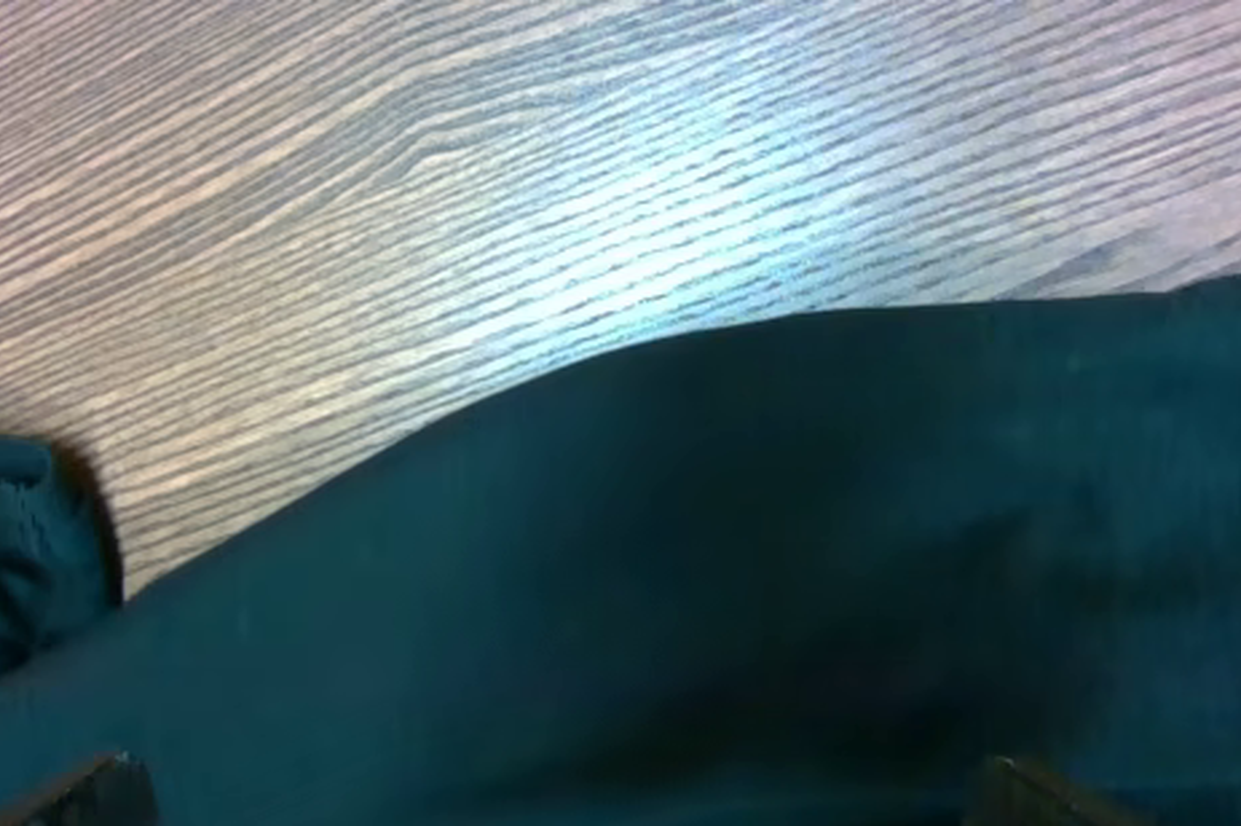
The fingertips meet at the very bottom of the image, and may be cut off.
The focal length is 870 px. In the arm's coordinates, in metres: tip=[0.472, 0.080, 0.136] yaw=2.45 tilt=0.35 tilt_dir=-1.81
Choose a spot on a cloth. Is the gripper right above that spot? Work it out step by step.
Cloth: at (569, 701)
Where the gripper would land: (641, 559)
Gap right in the picture ≈ -0.019 m
Gap up in the picture ≈ -0.039 m
Picture right, in the arm's axes = (cos(yaw), sin(yaw)) = (cos(2.45), sin(2.45)) = (-0.770, 0.638)
Picture up, in the arm's axes = (-sin(yaw), cos(yaw)) = (-0.638, -0.770)
Move = gap right × picture right + gap up × picture up = -0.019 × (-0.770, 0.638) + (-0.039) × (-0.638, -0.770) = (0.040, 0.018) m
Target = tip + move = (0.472, 0.080) + (0.040, 0.018) = (0.512, 0.098) m
Length of the move = √(0.040² + 0.018²) = 0.044 m
Lined up (within 0.02 m)? 0.044 ≥ 0.02, so no
